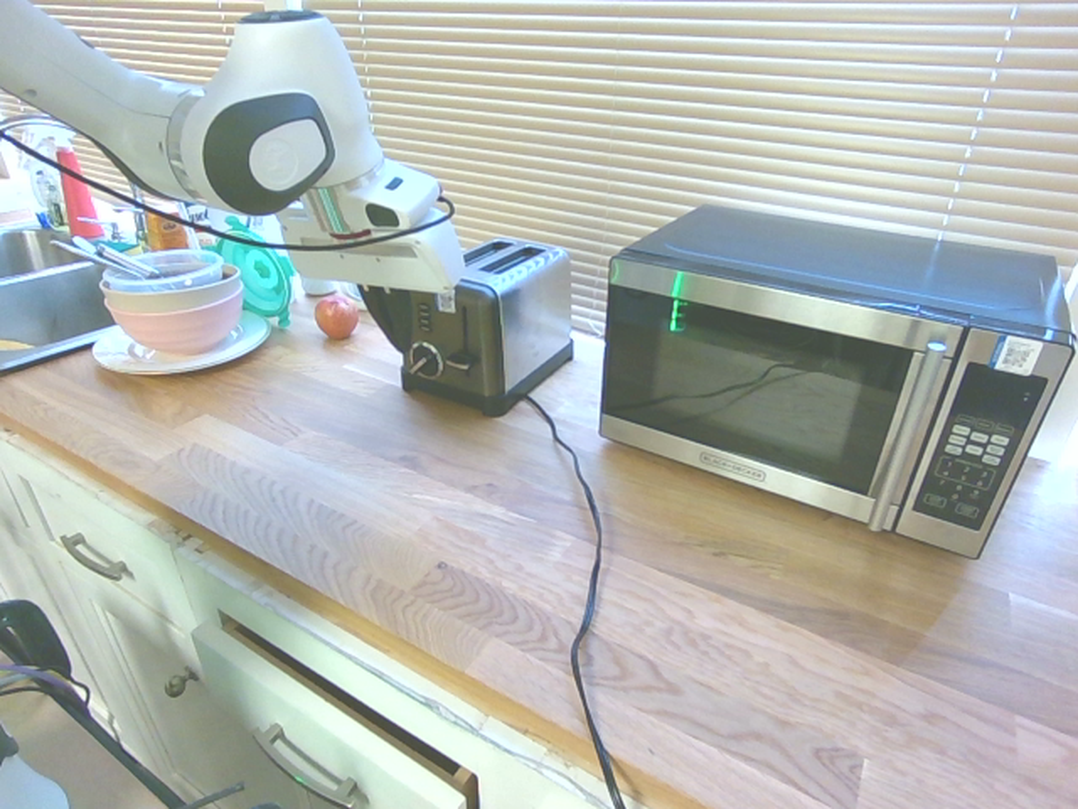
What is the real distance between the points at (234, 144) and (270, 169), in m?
0.03
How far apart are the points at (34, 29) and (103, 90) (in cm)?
5.7
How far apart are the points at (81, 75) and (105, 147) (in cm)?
5.9
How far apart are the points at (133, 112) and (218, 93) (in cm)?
9.0
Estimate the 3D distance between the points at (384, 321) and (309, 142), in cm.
24.1
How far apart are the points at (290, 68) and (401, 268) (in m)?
0.20
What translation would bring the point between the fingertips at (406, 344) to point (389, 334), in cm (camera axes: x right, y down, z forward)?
-1.5, -1.0, -2.0
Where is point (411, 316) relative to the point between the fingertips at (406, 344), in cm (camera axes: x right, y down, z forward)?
1.1, -2.9, -2.7
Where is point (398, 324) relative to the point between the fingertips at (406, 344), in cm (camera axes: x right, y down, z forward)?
-0.2, -1.9, -3.7
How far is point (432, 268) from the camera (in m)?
0.65
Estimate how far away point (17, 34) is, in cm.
44.8
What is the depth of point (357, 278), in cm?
69.7
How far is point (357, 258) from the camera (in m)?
0.68
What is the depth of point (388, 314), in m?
0.73
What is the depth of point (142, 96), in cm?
53.0
